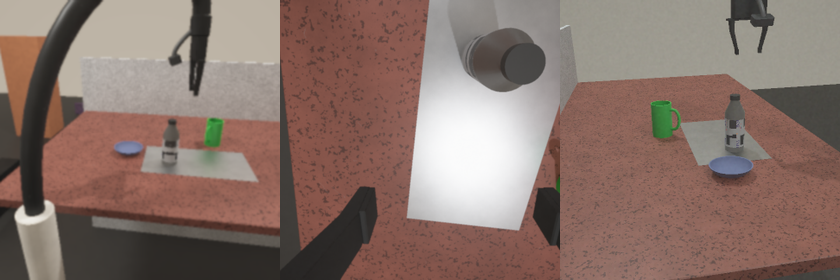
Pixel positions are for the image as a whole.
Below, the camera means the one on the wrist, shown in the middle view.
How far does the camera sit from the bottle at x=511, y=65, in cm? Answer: About 17.5 centimeters
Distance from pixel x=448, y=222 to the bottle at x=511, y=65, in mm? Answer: About 329 millimeters
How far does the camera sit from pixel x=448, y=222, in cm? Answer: About 43.0 centimeters
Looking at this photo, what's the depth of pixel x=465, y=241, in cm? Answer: About 44.6 centimeters
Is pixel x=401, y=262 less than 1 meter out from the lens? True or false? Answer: True
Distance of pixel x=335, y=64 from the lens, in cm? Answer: About 34.1 centimeters
